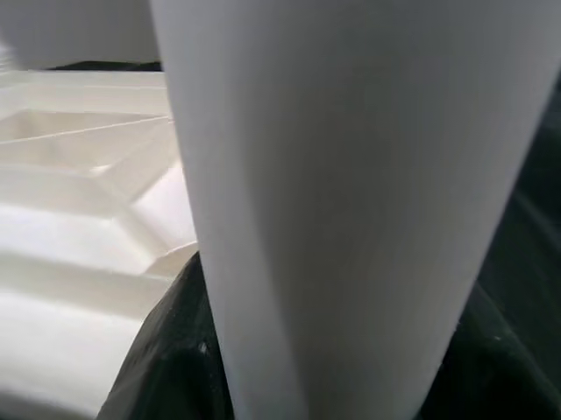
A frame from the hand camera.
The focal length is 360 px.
In this image, the depth of the leg located at (351, 201) is roughly 5 centimeters.
The distance between the lens and the spot at (67, 304) is 15 centimeters.
The vector from the spot at (67, 304) to the leg located at (351, 201) has a length of 14 centimeters.
